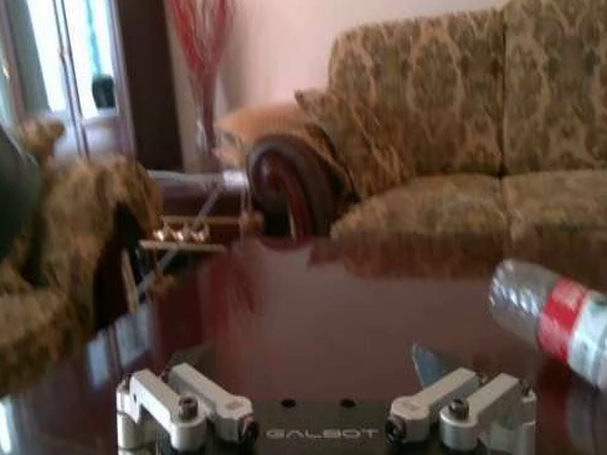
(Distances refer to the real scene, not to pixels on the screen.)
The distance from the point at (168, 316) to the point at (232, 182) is 98 cm.
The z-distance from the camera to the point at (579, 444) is 32 cm.
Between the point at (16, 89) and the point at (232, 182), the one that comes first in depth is the point at (232, 182).
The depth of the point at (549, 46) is 151 cm.
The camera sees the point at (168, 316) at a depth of 61 cm.
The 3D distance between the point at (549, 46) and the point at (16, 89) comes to 298 cm.
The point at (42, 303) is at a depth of 91 cm.
